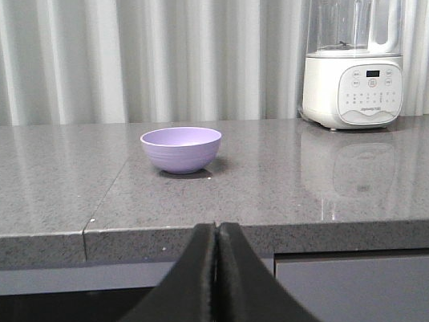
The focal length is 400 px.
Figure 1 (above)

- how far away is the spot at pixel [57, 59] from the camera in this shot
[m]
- Close to 1.02 m.
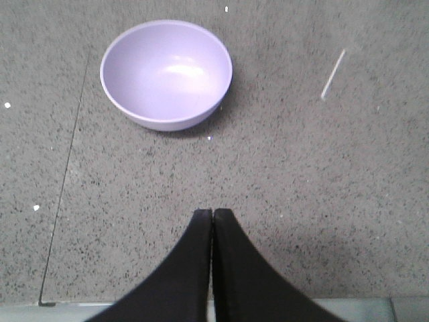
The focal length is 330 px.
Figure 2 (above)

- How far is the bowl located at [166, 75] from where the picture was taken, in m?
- The bowl located at [166, 75] sits about 0.39 m away.
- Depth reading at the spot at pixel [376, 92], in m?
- Around 0.41 m.
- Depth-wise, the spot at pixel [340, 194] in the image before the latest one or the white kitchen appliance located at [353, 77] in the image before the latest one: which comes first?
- It's the spot at pixel [340, 194] in the image before the latest one.
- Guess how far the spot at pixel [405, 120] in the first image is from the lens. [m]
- About 1.02 m.
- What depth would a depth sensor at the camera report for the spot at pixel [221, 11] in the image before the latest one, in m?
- Roughly 1.02 m from the viewpoint.
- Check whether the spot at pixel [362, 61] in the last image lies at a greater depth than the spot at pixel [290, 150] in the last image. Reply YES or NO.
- YES
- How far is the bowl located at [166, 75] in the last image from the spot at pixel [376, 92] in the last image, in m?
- About 0.25 m.
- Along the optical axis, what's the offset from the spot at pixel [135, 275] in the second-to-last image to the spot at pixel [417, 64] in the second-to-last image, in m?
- About 0.55 m further away.
